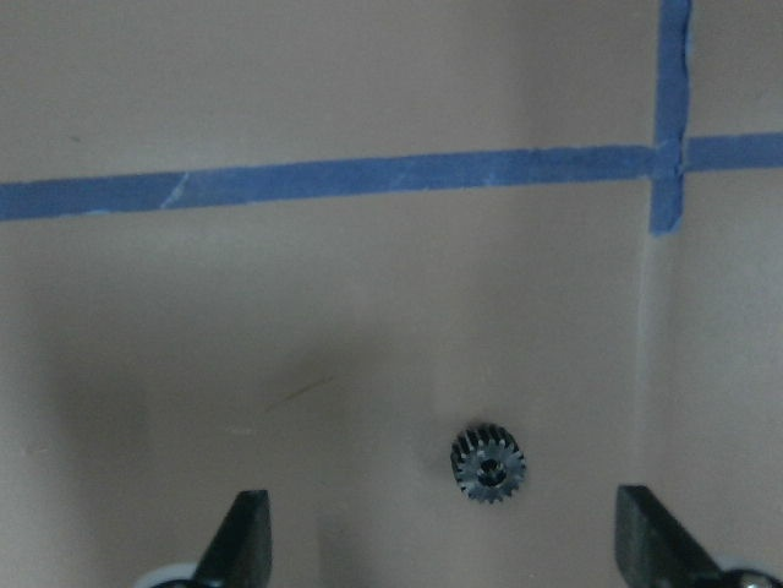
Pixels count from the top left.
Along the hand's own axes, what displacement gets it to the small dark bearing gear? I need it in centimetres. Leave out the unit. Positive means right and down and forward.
1.6, -0.6, 1.5

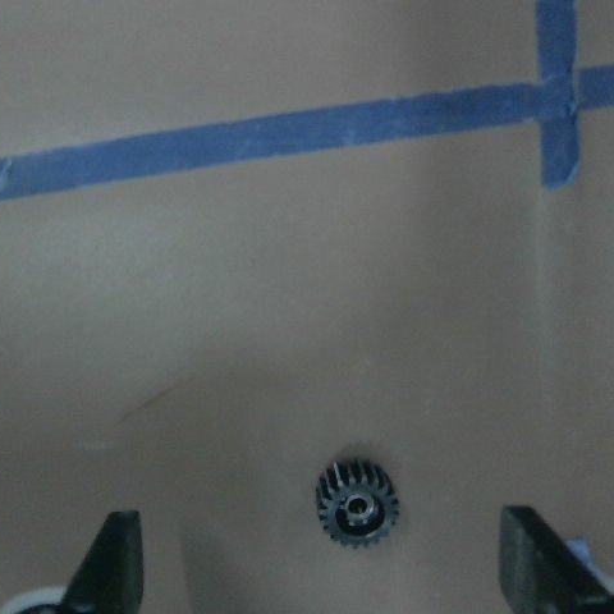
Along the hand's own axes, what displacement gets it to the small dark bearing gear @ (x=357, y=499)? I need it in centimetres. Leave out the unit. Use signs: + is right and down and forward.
1.1, -0.5, 0.4

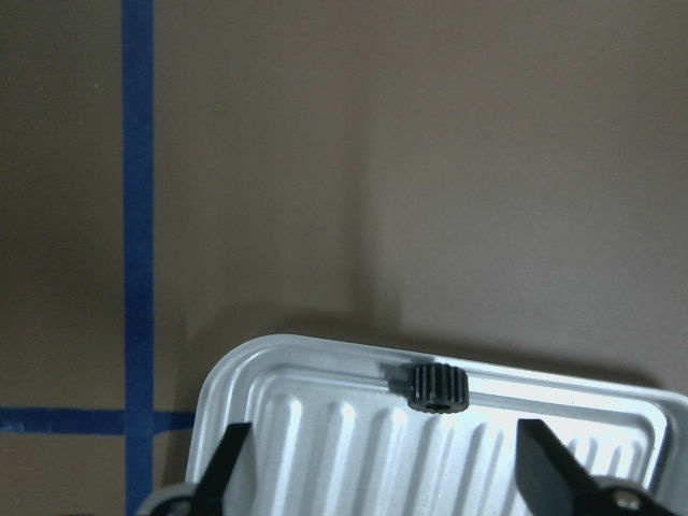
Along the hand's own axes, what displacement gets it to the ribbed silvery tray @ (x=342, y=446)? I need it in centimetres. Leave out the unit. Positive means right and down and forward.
-1.3, 1.7, 2.7

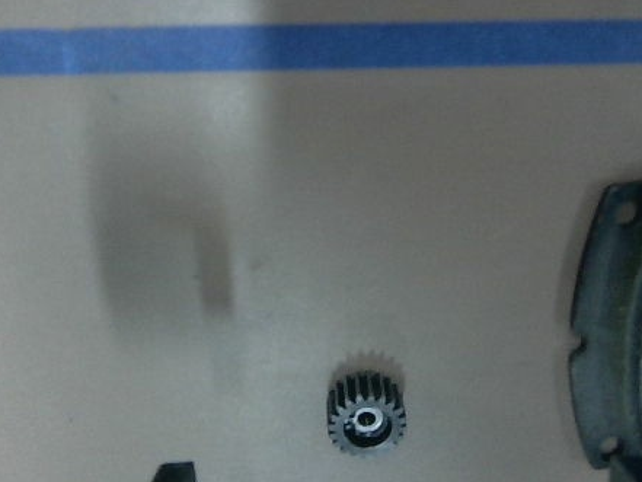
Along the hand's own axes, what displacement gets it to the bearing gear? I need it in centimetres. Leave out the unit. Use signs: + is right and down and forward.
-0.7, -0.3, 2.8

